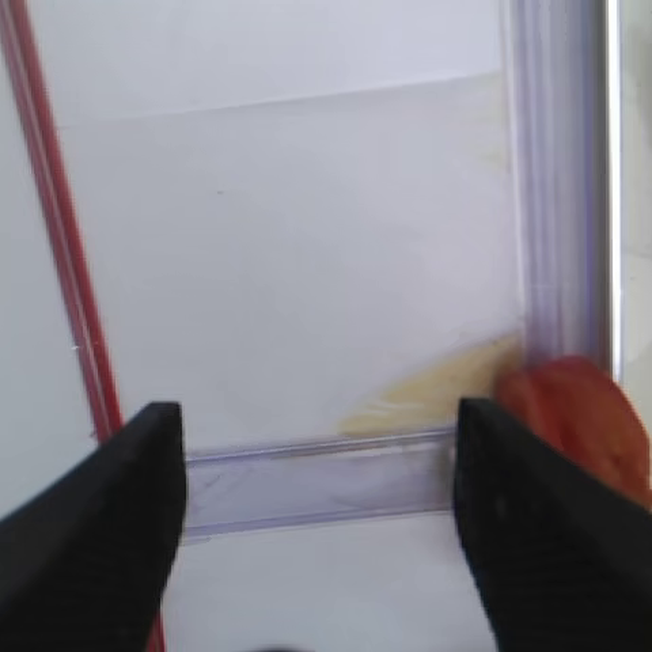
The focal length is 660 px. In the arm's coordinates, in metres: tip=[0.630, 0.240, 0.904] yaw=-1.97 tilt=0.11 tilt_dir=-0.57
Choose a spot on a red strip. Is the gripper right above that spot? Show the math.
Red strip: at (93, 374)
Going straight down, the gripper lands at: (309, 282)
Error right in the image ~ -0.081 m
Error up in the image ~ -0.035 m
Image right, in the arm's axes = (cos(yaw), sin(yaw)) = (cos(-1.97), sin(-1.97)) = (-0.389, -0.921)
Image up, in the arm's axes = (-sin(yaw), cos(yaw)) = (0.921, -0.389)
Move = error right * image right + error up * image up = -0.081 * (-0.389, -0.921) + (-0.035) * (0.921, -0.389) = (-0.001, 0.088) m
New position = tip + move = (0.630, 0.240) + (-0.001, 0.088) = (0.629, 0.328) m
Length of the move = sqrt((-0.001)**2 + 0.088**2) = 0.088 m
Lined up (within 0.02 m)? 0.088 >= 0.02, so no
